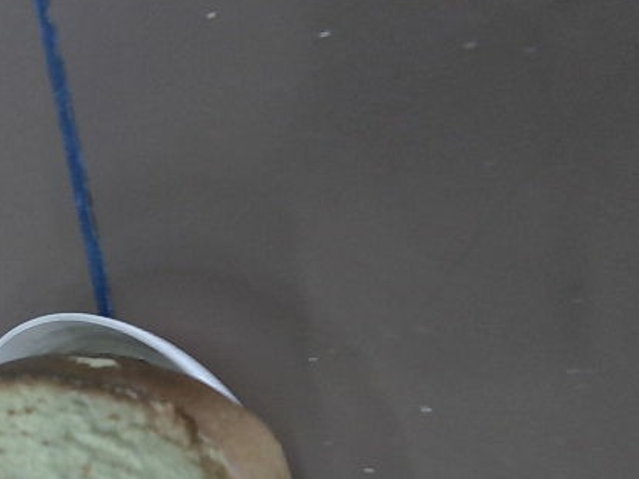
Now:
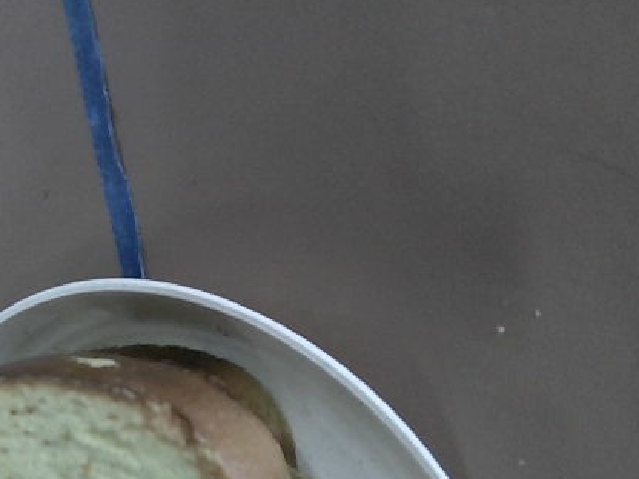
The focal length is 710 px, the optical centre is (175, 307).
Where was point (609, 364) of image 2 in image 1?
[371, 390]
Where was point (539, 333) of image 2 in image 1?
[334, 367]
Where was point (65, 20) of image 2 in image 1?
[61, 134]
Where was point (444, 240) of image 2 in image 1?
[281, 304]
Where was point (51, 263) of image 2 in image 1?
[52, 294]
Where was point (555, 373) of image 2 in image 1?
[343, 393]
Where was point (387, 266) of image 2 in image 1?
[250, 317]
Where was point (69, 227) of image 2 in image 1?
[63, 271]
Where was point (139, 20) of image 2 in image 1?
[106, 141]
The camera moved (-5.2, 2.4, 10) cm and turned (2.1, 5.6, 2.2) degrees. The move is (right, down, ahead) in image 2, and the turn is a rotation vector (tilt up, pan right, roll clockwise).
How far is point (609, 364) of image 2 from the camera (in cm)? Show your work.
In image 1: (371, 390)
Lens distortion: small
Without the rotation = (371, 390) rotated by (-2.1, -5.6, -2.2) degrees = (302, 408)
Disparity in x = 302 - 609 = -307 px
Pixels from centre = 302 - 175 = 127 px
Depth = (focal length × move right - pixels from centre × move ahead) / disparity = (710 × (-5.2) - 127 × 10) / (-307) = (-3692 - 1270) / (-307) = -4962 / (-307) = 16.2 cm
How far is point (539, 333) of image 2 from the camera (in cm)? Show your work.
In image 1: (334, 367)
Lens distortion: small
Without the rotation = (334, 367) rotated by (-2.1, -5.6, -2.2) degrees = (266, 387)
Disparity in x = 266 - 539 = -273 px
Pixels from centre = 266 - 175 = 91 px
Depth = (focal length × move right - pixels from centre × move ahead) / disparity = (710 × (-5.2) - 91 × 10) / (-273) = (-3692 - 910) / (-273) = -4602 / (-273) = 16.9 cm
